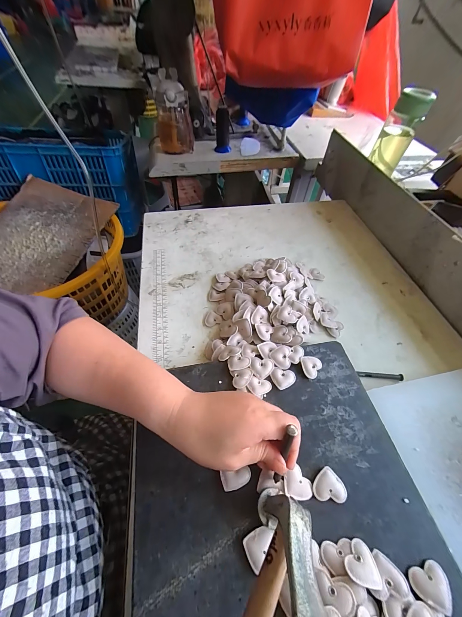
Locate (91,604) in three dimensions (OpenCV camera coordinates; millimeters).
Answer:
(-117, 247, 197)

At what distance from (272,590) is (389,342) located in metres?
0.36

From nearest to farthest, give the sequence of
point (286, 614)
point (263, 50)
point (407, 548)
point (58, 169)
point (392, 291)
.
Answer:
point (286, 614) < point (407, 548) < point (392, 291) < point (263, 50) < point (58, 169)

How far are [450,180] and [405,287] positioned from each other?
15.88 inches

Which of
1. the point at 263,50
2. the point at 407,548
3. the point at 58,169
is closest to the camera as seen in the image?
the point at 407,548

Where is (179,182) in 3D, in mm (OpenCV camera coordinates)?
(-461, -1129, 2105)

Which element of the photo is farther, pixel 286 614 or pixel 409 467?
pixel 409 467

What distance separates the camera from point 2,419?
0.581ft

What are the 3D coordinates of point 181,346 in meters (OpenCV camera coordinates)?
(-0.081, 0.062, 0.380)

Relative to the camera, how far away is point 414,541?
0.760 ft

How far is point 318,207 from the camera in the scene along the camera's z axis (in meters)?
0.61

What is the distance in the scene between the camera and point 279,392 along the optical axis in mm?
310

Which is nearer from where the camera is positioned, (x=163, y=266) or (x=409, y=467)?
(x=409, y=467)

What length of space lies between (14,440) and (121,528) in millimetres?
191

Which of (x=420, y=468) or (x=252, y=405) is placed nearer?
(x=252, y=405)

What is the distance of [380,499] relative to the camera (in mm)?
250

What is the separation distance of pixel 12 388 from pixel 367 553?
36.7cm

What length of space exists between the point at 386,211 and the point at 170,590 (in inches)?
26.55

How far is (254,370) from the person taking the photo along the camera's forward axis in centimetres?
32.4

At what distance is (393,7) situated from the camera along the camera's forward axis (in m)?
0.78

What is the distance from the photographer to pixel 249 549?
22.0cm

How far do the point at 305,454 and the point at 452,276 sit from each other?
1.303 ft

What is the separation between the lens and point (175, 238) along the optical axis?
0.54 metres
